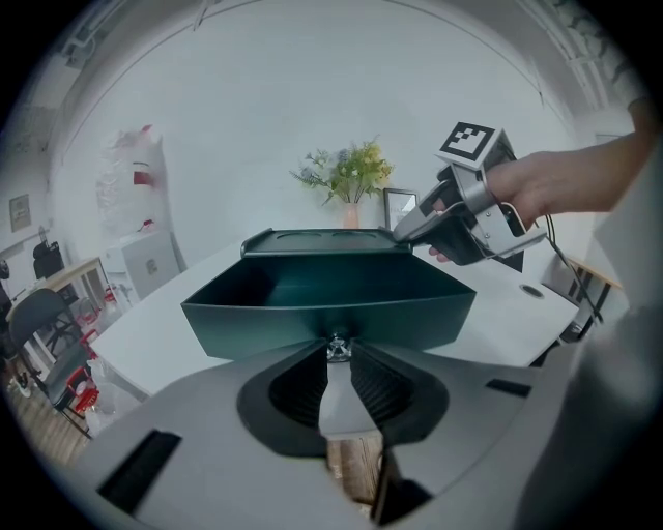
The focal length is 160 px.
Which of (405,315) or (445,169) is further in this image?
(445,169)

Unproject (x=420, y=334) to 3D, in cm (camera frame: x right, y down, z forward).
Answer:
(7.9, 6.7, 12.7)

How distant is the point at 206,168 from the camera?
47.8 centimetres

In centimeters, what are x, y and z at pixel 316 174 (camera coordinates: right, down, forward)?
(-5.7, -27.8, 45.1)

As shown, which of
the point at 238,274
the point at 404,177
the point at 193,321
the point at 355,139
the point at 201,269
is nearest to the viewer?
the point at 193,321

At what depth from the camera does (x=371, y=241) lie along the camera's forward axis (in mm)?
231

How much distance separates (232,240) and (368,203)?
58.6 cm

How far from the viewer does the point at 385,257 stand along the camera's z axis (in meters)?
0.217

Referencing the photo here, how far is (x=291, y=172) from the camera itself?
525 mm

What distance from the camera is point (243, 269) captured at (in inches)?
7.73

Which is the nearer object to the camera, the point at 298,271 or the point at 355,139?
the point at 298,271

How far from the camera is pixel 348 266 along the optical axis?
0.217 meters

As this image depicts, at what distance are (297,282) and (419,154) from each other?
686 millimetres

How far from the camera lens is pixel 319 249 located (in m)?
0.191

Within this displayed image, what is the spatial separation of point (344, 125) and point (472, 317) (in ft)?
2.217

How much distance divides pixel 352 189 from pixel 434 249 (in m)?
0.356

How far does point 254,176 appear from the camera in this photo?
51.7cm
